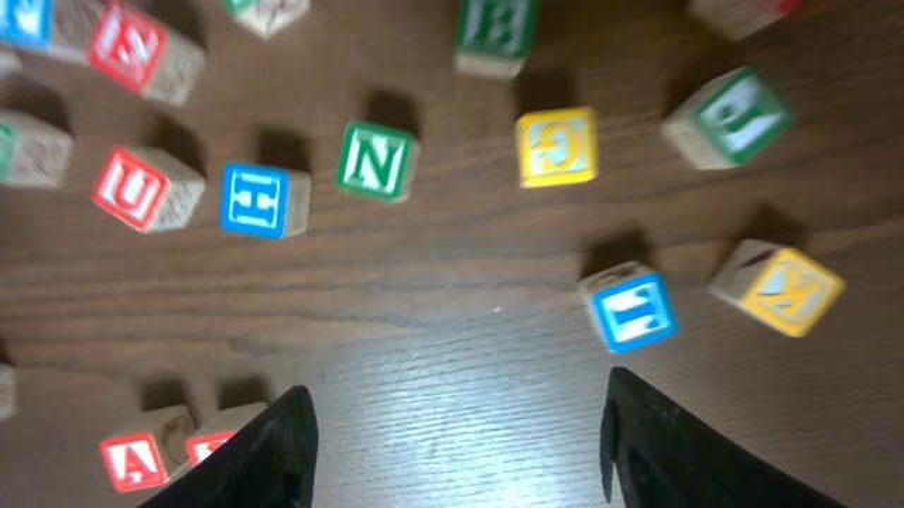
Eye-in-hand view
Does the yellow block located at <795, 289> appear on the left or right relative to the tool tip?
right

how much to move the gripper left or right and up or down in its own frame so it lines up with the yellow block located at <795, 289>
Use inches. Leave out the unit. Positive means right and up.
[5.8, -0.9]

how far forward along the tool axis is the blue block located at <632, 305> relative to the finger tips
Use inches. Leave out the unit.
4.0

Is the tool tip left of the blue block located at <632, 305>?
yep

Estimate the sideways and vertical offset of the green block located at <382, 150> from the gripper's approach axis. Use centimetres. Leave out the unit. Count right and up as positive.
[-2.9, 2.9]

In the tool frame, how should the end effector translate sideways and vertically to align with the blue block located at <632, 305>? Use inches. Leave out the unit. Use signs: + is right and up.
[3.1, -1.3]

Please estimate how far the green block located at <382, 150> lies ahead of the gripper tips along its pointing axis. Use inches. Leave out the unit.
5.0

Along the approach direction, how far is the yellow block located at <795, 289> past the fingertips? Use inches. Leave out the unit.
3.9

